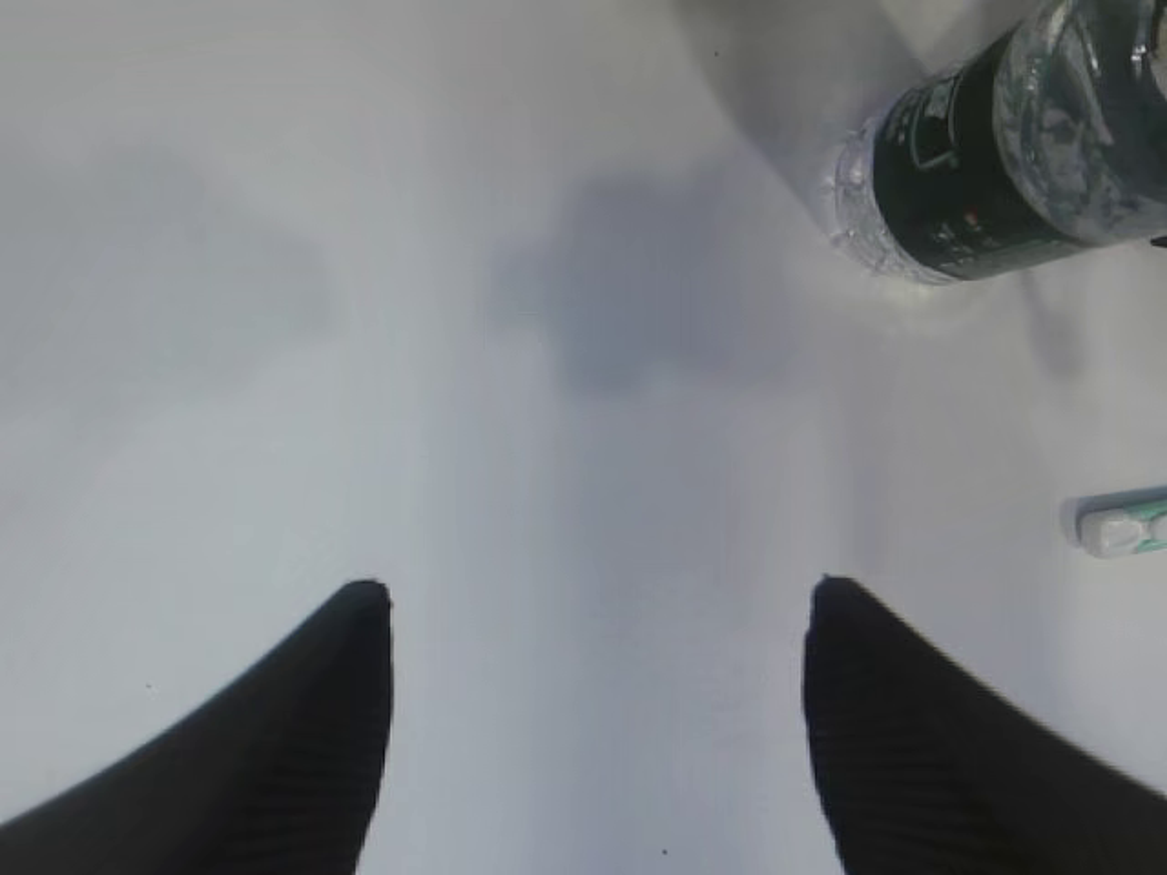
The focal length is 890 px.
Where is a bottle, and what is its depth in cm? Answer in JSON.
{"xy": [1023, 159], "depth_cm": 20.1}
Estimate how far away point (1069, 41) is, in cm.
18.6
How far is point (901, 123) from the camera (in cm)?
24.2
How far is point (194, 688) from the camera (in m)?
0.25
